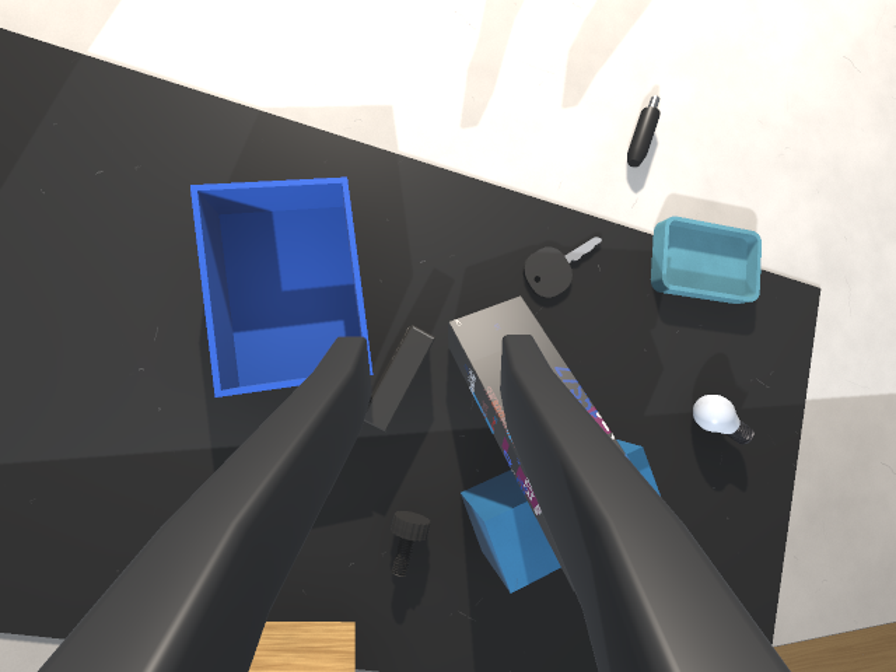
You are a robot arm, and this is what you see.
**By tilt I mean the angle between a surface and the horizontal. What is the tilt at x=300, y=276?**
around 0°

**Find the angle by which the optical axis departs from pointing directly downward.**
around 12°

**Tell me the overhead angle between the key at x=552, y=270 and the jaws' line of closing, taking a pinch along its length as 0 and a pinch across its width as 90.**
around 32°

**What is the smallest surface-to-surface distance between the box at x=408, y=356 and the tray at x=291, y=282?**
around 0.2 in

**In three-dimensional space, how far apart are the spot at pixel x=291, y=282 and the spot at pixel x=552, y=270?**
around 5.7 in

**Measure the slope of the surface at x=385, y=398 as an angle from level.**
around 0°

